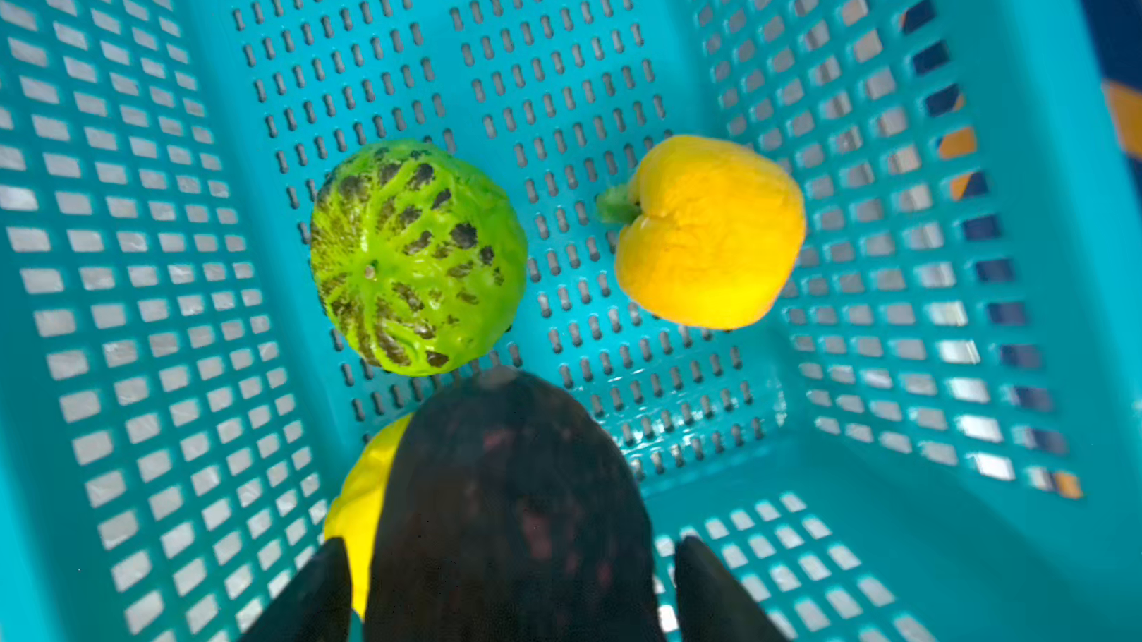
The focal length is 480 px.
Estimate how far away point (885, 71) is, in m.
0.137
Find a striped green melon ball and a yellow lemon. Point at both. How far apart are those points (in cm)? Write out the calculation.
Striped green melon ball: at (416, 257), depth ≈ 13.4 cm
Yellow lemon: at (365, 503), depth ≈ 15.3 cm
Gap across the image ≈ 7.5 cm
Depth gap = 15.3 − 13.4 = 1.9 cm
Straight-line distance = √(gap across the image² + depth gap²) = √(7.5² + 1.9²) = 7.7 cm
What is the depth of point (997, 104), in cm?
10.9
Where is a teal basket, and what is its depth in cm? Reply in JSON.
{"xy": [70, 247], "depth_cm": 13.1}
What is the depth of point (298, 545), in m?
0.176
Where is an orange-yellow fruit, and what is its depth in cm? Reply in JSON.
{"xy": [709, 231], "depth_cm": 13.0}
